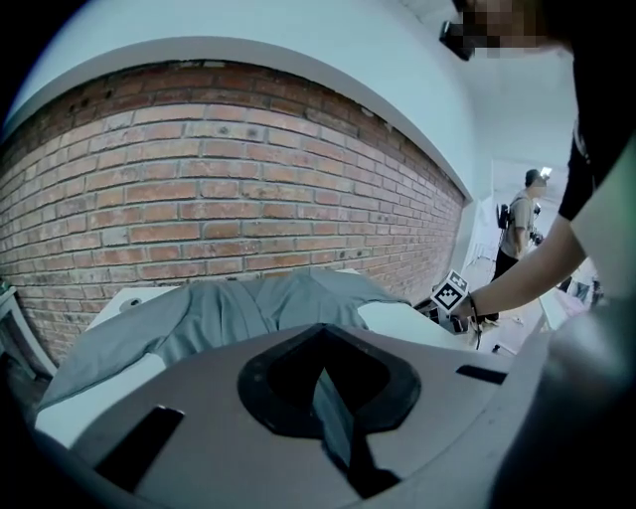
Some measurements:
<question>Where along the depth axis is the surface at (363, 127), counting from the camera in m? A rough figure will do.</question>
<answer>0.52</answer>
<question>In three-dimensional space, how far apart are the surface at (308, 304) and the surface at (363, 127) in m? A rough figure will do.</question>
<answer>0.71</answer>
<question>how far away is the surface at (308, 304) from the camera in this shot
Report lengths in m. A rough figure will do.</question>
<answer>0.32</answer>
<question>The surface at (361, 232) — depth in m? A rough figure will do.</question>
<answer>0.69</answer>
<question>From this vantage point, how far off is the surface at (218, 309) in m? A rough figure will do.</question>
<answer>0.27</answer>
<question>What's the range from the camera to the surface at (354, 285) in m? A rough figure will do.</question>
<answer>0.43</answer>
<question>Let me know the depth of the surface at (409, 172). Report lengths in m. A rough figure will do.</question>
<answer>0.76</answer>
